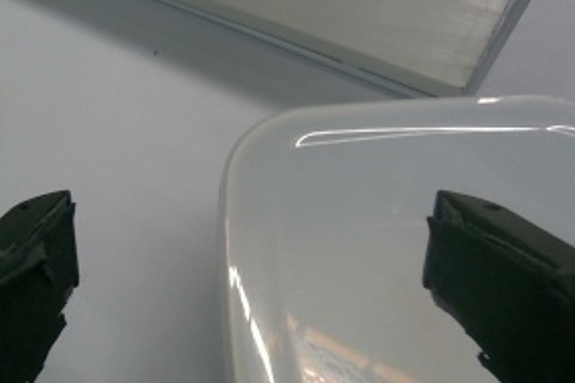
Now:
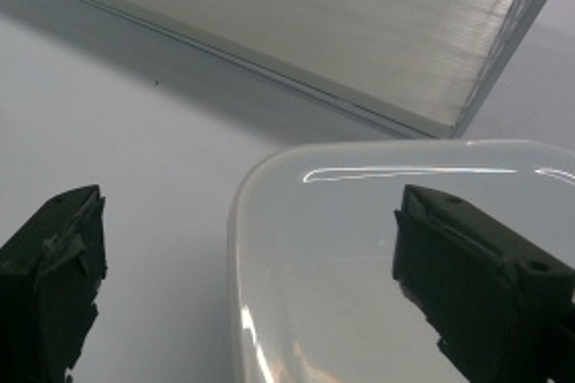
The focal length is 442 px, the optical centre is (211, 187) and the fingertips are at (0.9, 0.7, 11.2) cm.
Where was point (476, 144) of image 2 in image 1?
[483, 102]
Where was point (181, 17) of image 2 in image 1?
out of view
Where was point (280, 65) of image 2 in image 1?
[282, 30]
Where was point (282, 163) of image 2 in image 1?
[274, 128]
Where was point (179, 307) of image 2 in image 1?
[171, 286]
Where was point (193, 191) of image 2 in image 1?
[189, 165]
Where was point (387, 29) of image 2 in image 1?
out of view
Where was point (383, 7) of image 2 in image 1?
out of view
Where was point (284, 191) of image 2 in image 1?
[277, 158]
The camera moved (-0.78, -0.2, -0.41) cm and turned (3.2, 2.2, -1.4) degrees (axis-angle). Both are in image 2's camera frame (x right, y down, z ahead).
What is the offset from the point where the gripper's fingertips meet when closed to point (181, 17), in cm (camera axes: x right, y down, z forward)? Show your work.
In image 1: out of view, so can't triangulate
Depth by eye ≈ 27.5 cm
Right of the camera = (x - centre x) * depth / focal length = (181 - 211) * 27.5 / 442 = -1.9 cm
Down from the camera = (y - centre y) * depth / focal length = (17 - 187) * 27.5 / 442 = -10.6 cm
Offset = (right, down, depth) - fingertips = (-1.9, -10.6, 27.5) - (0.9, 0.7, 11.2) = (-2.8, -11.3, 16.3) cm
Between the fingers? no
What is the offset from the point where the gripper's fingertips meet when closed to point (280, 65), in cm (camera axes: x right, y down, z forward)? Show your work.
In image 1: (282, 30)
Lens distortion: small
Corrected for the turn = (282, 30) rotated by (-3.2, -2.2, 1.4) degrees = (267, 60)
Disparity in x = 267 - 280 = -13 px
Pixels from centre = 267 - 211 = 56 px
Depth = (focal length * move right - pixels from centre * move ahead) / disparity = (442 * (-0.78) - 56 * (-0.41)) / (-13) = (-344.76 - (-22.96)) / (-13) = -321.8 / (-13) = 24.8 cm
Right of the camera = (x - centre x) * depth / focal length = (280 - 211) * 24.8 / 442 = 3.9 cm
Down from the camera = (y - centre y) * depth / focal length = (65 - 187) * 24.8 / 442 = -6.8 cm
Offset = (right, down, depth) - fingertips = (3.9, -6.8, 24.8) - (0.9, 0.7, 11.2) = (3.0, -7.5, 13.6) cm
Between the fingers? no
